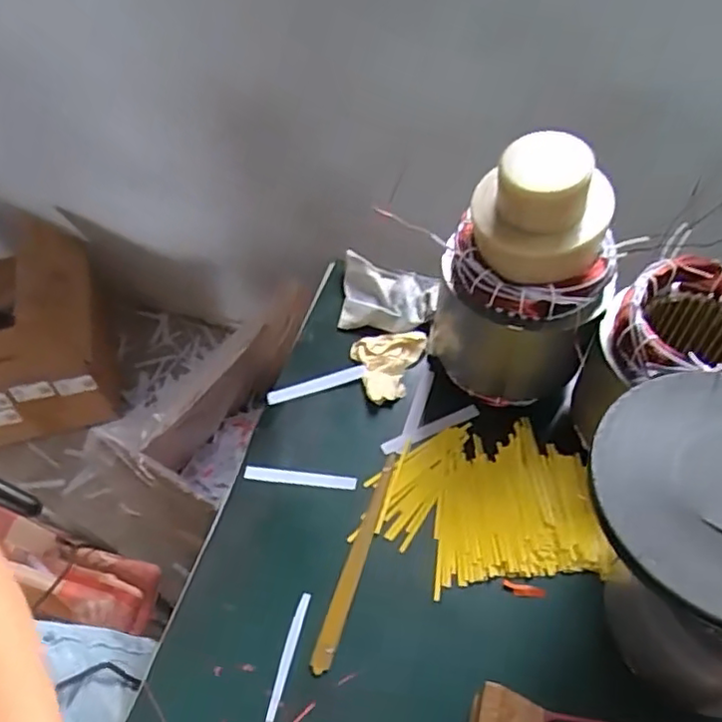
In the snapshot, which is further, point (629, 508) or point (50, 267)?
point (50, 267)

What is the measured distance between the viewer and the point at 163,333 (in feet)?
5.287

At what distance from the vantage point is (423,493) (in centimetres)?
59.4

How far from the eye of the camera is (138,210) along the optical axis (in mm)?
1487

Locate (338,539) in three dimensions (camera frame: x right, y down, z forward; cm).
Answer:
(-2.0, 16.5, 57.1)

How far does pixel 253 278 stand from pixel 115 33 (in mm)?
512

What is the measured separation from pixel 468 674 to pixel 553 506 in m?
0.175

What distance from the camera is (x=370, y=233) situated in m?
1.303

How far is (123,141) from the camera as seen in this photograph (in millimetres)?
1423

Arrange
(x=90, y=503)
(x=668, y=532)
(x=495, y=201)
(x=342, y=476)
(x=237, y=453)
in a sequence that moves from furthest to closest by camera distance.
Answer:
(x=90, y=503), (x=237, y=453), (x=342, y=476), (x=495, y=201), (x=668, y=532)

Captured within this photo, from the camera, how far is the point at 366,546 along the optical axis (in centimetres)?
56.6

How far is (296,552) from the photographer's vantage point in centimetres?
56.3

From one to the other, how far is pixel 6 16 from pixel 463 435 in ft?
4.103

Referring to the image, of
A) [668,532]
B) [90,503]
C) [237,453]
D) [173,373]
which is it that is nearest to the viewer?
[668,532]

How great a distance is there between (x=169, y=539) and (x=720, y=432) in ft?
3.805

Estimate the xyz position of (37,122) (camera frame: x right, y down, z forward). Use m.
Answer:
(-0.666, -0.481, 1.411)

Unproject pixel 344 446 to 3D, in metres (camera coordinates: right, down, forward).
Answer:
(-0.016, 0.088, 0.633)

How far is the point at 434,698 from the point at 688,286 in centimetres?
41.7

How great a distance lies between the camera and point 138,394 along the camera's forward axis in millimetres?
1508

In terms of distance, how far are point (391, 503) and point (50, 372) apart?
3.078ft

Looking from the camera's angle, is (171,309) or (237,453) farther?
(171,309)

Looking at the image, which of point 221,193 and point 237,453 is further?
point 221,193

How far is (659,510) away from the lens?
393 millimetres
